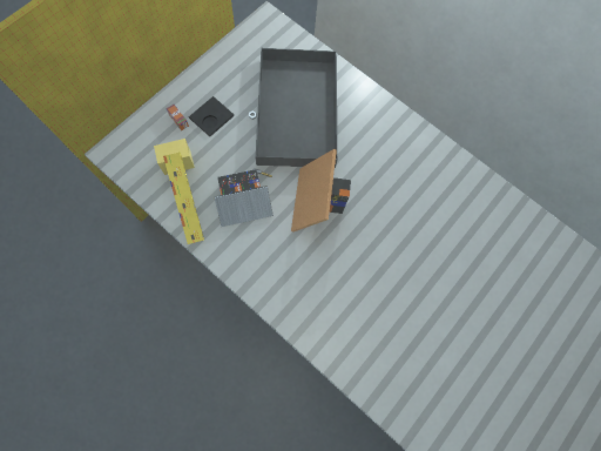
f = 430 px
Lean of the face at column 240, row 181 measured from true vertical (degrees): 90°
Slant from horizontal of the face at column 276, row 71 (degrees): 0°
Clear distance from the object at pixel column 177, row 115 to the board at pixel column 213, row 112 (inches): 0.5 in
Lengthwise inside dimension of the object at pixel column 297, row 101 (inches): 13.1 in
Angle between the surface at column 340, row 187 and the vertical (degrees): 90°
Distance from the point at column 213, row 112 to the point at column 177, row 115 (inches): 3.8 in
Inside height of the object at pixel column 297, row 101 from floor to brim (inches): 1.9 in
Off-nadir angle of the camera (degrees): 18°
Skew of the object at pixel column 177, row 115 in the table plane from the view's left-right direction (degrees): 53°
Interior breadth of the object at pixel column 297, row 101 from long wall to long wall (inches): 8.2 in
